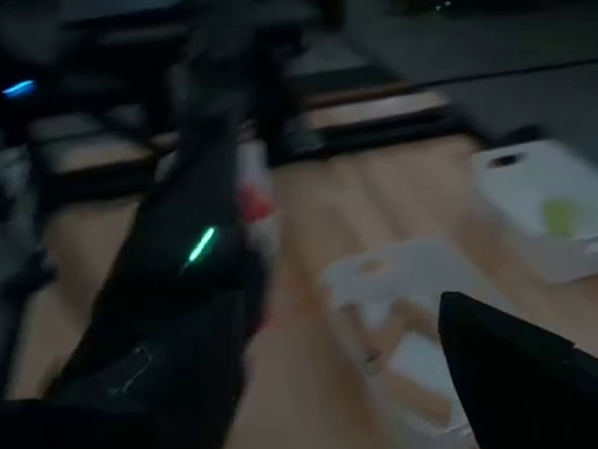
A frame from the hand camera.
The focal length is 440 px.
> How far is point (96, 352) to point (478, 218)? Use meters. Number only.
0.546
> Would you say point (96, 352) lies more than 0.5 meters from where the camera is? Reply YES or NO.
NO
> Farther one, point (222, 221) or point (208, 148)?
point (208, 148)
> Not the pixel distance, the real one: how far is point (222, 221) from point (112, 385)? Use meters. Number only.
0.192
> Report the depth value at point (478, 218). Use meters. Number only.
0.622
